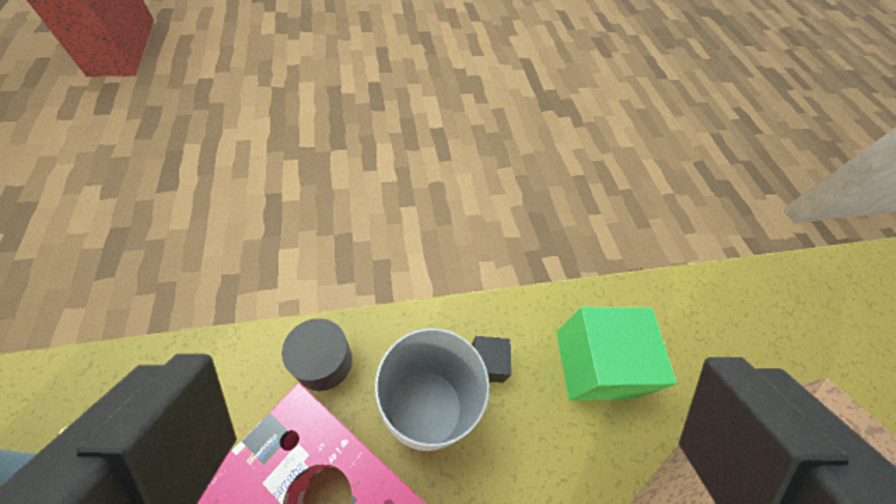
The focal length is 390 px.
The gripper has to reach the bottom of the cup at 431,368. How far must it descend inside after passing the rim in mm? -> 85
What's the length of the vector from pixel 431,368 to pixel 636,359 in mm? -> 147
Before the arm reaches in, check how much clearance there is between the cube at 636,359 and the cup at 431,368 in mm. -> 83
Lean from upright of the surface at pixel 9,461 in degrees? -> 3
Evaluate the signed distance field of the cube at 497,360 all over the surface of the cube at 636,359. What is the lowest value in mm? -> 49
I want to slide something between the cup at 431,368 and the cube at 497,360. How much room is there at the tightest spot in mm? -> 11
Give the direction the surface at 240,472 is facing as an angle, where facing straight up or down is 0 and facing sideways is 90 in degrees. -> 0
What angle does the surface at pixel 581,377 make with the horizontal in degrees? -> 90
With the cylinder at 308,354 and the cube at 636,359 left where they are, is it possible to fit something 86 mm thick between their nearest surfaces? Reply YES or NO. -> YES
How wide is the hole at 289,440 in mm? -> 11
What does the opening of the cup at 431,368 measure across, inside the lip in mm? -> 61
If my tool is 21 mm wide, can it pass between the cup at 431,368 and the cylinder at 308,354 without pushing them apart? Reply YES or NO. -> YES
